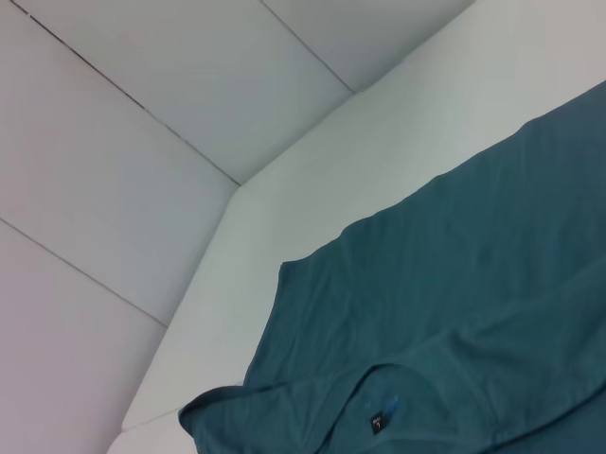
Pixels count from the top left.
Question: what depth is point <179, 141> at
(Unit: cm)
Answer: roughly 127.1cm

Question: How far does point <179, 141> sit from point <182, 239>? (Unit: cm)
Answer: roughly 23.4cm

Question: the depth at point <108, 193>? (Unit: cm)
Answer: roughly 111.8cm

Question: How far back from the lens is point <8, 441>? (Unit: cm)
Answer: roughly 85.0cm

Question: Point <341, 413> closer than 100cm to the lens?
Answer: yes

